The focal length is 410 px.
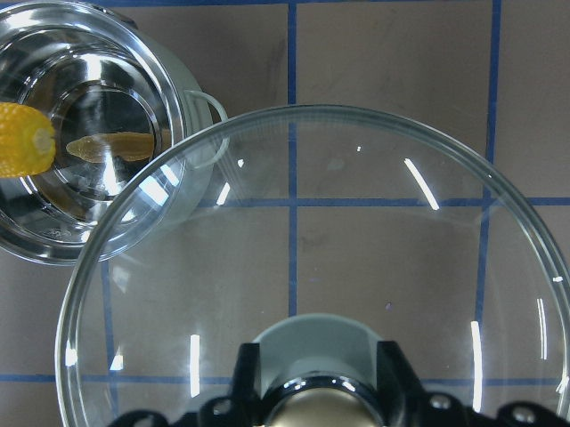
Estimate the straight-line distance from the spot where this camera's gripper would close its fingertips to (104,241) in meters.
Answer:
0.11

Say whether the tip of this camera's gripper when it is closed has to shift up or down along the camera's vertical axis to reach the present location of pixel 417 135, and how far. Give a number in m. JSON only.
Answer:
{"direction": "up", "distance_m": 0.095}

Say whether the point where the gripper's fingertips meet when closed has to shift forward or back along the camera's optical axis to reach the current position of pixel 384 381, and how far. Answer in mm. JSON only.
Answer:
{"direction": "back", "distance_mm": 20}

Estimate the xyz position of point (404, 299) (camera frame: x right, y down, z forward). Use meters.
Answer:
(0.144, 0.112, 0.519)

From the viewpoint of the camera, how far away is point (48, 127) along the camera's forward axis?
33.7cm

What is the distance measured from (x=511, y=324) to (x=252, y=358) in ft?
1.59

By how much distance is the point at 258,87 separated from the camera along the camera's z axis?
0.49m

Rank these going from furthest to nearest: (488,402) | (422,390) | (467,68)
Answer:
1. (488,402)
2. (467,68)
3. (422,390)

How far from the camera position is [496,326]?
1.703 feet

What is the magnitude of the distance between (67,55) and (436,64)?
1.330 ft

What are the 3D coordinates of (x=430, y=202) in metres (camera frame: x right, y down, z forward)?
(0.170, -0.010, 0.499)

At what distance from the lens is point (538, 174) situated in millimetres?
492

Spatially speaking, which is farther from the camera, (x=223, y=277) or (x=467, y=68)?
(x=467, y=68)

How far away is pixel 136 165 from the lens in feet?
1.53

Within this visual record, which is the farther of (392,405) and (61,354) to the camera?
(61,354)

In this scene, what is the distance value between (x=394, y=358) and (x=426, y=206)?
1.274ft

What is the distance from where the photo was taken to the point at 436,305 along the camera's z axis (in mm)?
519

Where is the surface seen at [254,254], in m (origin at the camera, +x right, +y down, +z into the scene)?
(-0.045, 0.055, 0.511)

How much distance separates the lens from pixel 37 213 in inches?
17.17

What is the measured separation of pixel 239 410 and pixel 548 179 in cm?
50.9

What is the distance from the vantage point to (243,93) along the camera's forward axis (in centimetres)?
49.1

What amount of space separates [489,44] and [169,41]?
0.37 metres

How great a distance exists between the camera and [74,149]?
18.40 inches

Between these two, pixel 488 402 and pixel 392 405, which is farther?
pixel 488 402

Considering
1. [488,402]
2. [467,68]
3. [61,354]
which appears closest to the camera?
[61,354]

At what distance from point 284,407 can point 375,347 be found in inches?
1.46

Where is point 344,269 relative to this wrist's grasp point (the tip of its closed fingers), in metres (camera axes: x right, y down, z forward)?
(0.057, 0.013, 0.357)
